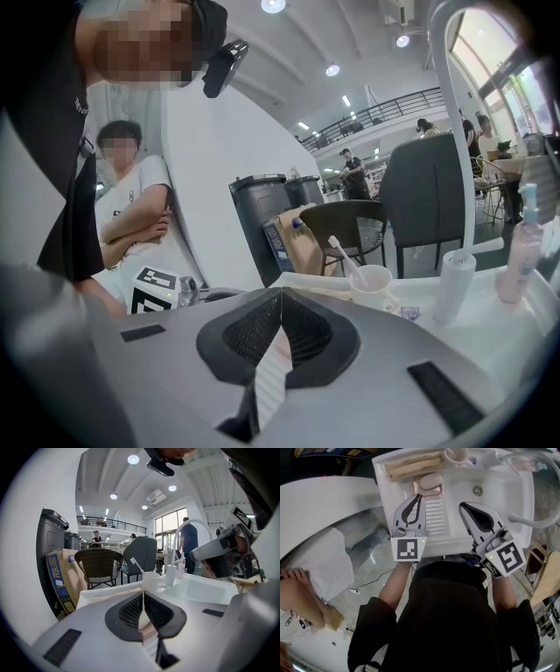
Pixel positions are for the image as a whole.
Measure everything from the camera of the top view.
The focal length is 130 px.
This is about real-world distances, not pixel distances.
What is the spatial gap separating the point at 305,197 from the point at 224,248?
4.054 ft

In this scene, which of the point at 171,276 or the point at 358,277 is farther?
the point at 358,277

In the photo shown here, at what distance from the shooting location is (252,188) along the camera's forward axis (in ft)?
3.148

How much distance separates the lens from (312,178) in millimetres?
1663

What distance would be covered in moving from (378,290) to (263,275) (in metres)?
0.851

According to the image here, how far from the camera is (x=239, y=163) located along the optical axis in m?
1.713

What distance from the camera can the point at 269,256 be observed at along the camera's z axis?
0.939 meters

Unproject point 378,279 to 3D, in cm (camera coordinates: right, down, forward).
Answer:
(18.4, 10.5, 20.5)

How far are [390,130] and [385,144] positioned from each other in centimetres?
83.5

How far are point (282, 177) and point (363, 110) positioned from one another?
5.661 meters

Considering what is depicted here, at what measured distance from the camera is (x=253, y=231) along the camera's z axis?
945mm

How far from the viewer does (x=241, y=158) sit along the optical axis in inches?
68.90

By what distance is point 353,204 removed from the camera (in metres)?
0.529

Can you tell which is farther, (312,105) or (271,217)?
(312,105)

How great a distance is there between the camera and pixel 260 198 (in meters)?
0.993

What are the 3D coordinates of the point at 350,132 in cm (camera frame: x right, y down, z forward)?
(281.0, -365.0, 433.4)

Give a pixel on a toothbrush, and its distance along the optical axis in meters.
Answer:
(341, 251), 0.262 meters

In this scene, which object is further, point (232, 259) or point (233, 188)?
point (233, 188)
